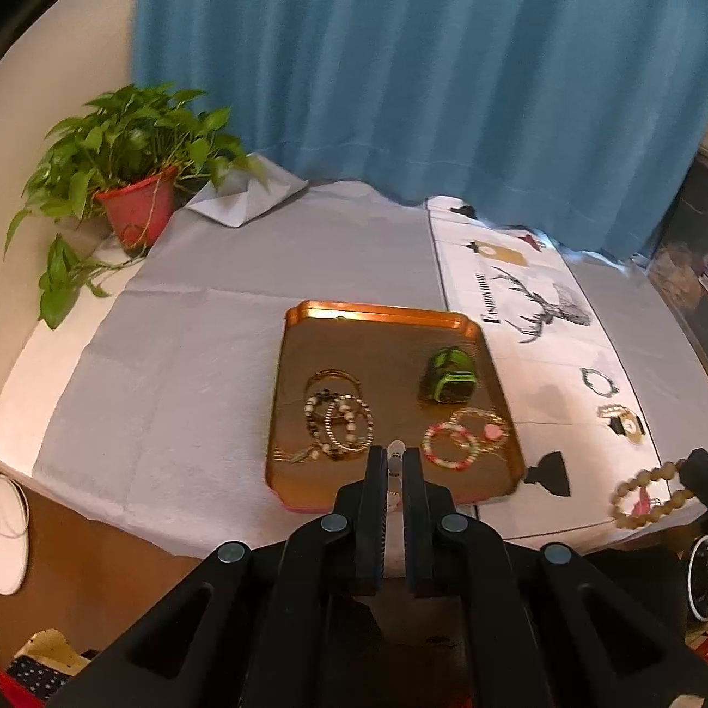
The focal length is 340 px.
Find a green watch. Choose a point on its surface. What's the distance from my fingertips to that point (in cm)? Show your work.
Where the fingertips would meet: at (394, 457), depth ≈ 13.1 cm
Green watch: at (451, 377), depth ≈ 34.5 cm
Forward = object depth - fingertip depth = 34.5 - 13.1 = 21.4 cm
Right of the fingertips ≈ 5.8 cm
Down from the fingertips ≈ -2.7 cm
Straight-line distance = √(forward² + right² + down²) = √(21.4² + 5.8² + (-2.7)²) = 22.3 cm
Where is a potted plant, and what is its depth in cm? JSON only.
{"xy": [157, 151], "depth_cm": 35.4}
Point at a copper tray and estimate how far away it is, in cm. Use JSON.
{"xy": [381, 345], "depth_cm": 40.7}
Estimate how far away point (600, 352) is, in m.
0.49
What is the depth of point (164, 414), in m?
0.29
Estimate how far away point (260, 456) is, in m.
0.29
